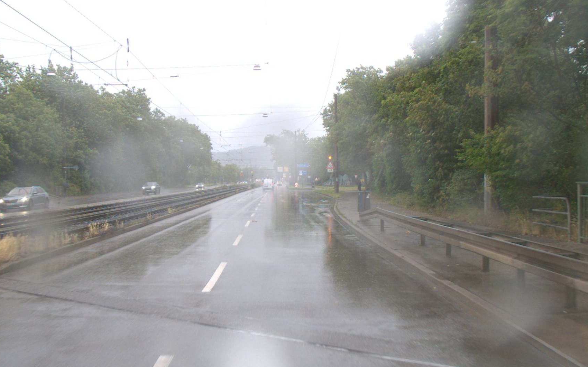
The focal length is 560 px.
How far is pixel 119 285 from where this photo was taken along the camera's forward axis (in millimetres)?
8303

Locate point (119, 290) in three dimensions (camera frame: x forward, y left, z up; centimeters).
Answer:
(810, 254, -148)

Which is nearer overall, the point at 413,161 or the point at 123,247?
the point at 123,247

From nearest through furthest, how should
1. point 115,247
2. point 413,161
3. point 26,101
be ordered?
point 115,247 < point 413,161 < point 26,101

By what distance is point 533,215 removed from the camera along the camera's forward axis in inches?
597

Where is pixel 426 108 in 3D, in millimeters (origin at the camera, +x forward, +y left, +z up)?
(23300, -5547, 2968)

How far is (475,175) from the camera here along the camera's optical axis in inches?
832

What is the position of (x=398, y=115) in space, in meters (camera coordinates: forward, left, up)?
(31.57, -5.89, 3.66)

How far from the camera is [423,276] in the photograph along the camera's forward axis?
9.44m

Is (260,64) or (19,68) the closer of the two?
(260,64)

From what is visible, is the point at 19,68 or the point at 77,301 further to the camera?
the point at 19,68

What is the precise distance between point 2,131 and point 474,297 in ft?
173

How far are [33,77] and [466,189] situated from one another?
72181mm

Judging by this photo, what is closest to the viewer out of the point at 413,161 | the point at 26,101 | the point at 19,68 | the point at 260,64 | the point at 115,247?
the point at 115,247

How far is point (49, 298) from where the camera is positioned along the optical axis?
747 cm

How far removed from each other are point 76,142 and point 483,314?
238 feet

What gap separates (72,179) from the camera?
72.4 metres

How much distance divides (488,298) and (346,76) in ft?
198

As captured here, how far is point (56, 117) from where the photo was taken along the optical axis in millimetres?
66165

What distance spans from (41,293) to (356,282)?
460 centimetres

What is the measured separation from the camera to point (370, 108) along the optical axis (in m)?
63.8

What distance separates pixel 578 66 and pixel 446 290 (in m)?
14.9

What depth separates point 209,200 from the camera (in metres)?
41.2
